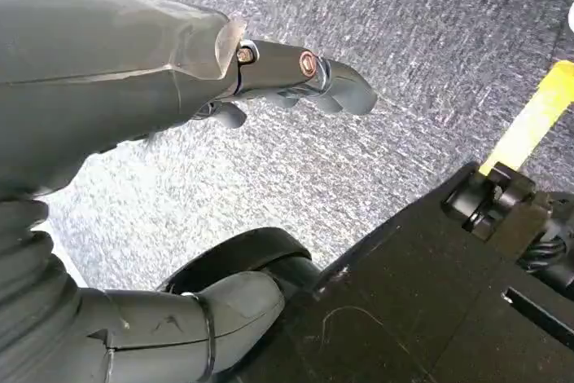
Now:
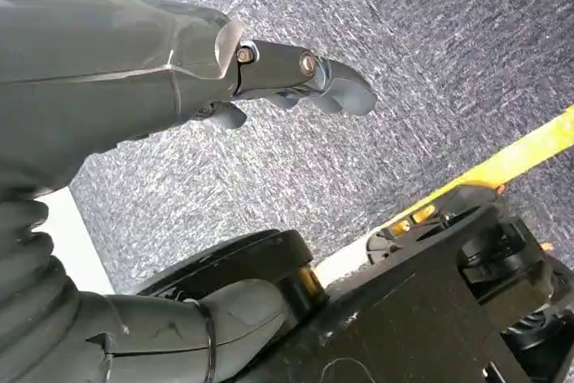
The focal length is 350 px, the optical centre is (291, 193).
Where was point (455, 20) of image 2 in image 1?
[405, 53]
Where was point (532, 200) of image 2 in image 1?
[551, 177]
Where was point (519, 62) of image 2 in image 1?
[476, 63]
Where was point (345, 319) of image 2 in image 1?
[336, 274]
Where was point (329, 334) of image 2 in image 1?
[322, 290]
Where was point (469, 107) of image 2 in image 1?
[450, 117]
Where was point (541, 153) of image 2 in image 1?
[537, 131]
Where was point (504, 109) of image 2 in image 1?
[483, 107]
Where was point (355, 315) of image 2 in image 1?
[345, 269]
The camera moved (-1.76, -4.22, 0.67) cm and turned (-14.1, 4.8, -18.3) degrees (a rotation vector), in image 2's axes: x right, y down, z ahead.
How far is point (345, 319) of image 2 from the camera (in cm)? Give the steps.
In image 1: (336, 274)
Lens distortion: small
Without the rotation = (336, 274) rotated by (14.1, -4.8, 18.3) degrees = (293, 193)
Disparity in y = 193 − 319 = -126 px
Pixels from centre = 193 − 193 = 0 px
Depth = (focal length × move down − pixels from centre × move ahead) / disparity = (350 × (-4.22) − 0 × 0.67) / (-126) = (-1477 − 0) / (-126) = -1477 / (-126) = 11.7 cm
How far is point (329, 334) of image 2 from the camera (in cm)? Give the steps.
In image 1: (322, 290)
Lens distortion: small
Without the rotation = (322, 290) rotated by (14.1, -4.8, 18.3) degrees = (275, 203)
Disparity in y = 203 − 334 = -131 px
Pixels from centre = 203 − 193 = 10 px
Depth = (focal length × move down − pixels from centre × move ahead) / disparity = (350 × (-4.22) − 10 × 0.67) / (-131) = (-1477 − 6.7) / (-131) = -1483.7 / (-131) = 11.3 cm
